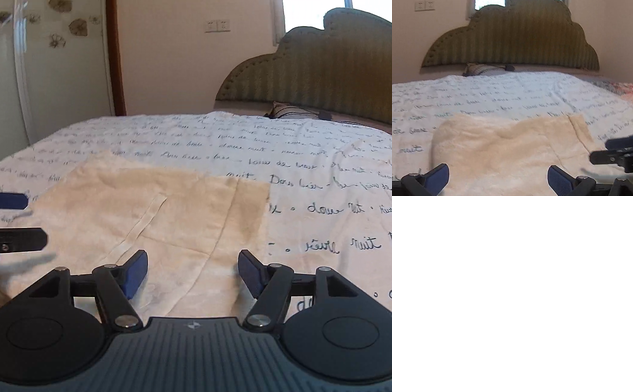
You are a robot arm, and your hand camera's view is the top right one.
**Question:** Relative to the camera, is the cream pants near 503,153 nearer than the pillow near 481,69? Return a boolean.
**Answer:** true

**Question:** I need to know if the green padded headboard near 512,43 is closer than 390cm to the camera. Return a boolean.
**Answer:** true

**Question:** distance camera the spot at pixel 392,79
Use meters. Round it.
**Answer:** The spot at pixel 392,79 sits about 1.26m away.

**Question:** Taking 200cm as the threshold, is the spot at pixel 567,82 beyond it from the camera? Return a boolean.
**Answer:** false

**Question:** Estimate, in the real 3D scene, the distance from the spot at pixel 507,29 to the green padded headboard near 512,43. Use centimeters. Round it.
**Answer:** Somewhere around 14cm.

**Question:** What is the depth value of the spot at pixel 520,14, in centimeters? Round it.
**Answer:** 158cm from the camera.

